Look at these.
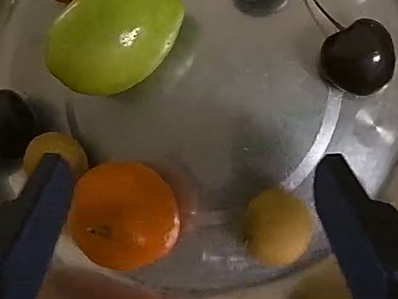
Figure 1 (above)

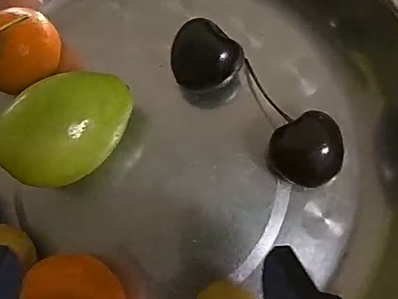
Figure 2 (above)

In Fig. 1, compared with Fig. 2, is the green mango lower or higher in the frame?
higher
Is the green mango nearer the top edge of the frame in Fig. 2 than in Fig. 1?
no
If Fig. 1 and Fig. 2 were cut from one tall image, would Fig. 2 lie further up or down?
up
